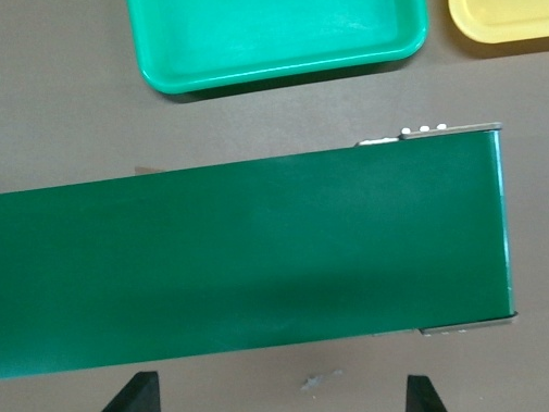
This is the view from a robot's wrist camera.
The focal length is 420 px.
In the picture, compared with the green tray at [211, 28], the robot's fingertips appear lower.
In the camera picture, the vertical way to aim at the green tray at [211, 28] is up.
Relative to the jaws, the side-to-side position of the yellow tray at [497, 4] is 17.8 centimeters right.
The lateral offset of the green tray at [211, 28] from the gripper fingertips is 8.1 centimeters left.
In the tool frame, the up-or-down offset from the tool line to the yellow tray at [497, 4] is 23.9 centimeters up.
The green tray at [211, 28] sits 38.2 centimeters from the camera.
